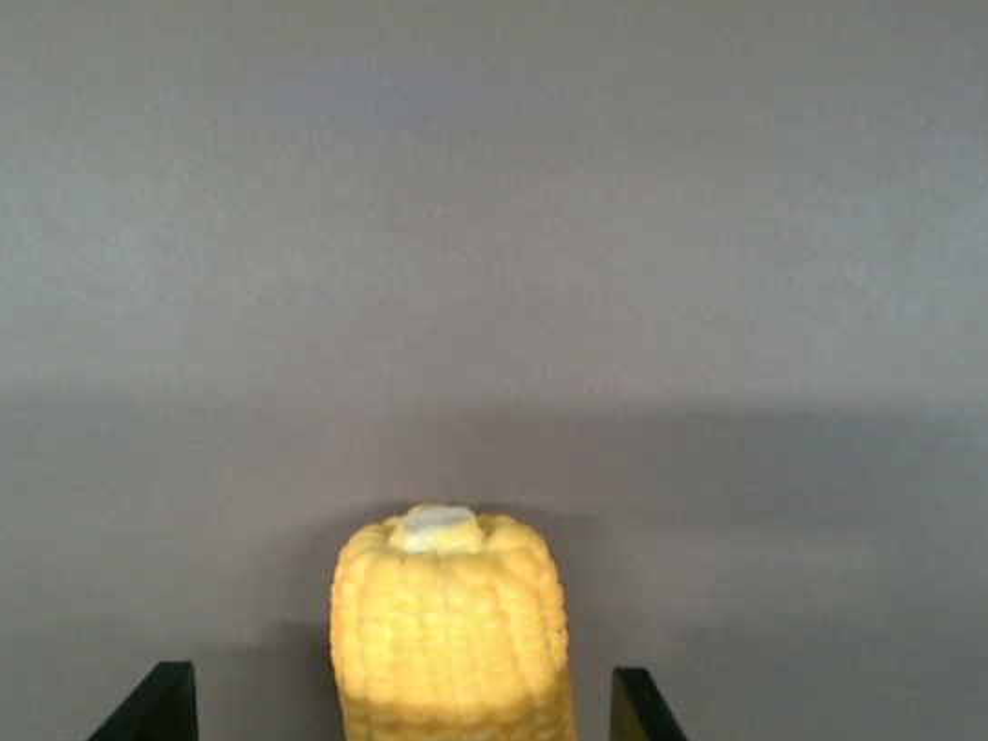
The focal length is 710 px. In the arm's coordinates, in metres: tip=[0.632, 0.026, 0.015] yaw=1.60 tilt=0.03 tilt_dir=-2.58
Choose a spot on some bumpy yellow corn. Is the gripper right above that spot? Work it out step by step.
Bumpy yellow corn: at (452, 698)
Spot straight below the gripper: (409, 683)
Offset right in the image ≈ 0.010 m
Offset up in the image ≈ 0.009 m, after correcting for the viewing angle (in raw pixels, the point is below the landing spot)
Image right, in the arm's axes = (cos(yaw), sin(yaw)) = (cos(1.60), sin(1.60)) = (-0.029, 1.000)
Image up, in the arm's axes = (-sin(yaw), cos(yaw)) = (-1.000, -0.029)
Move = offset right × image right + offset up × image up = 0.010 × (-0.029, 1.000) + 0.009 × (-1.000, -0.029) = (-0.009, 0.010) m
New position = tip + move = (0.632, 0.026) + (-0.009, 0.010) = (0.623, 0.036) m
Distance to move = √((-0.009)² + 0.010²) = 0.013 m
Lined up (within 0.02 m)? 0.013 < 0.02, so yes
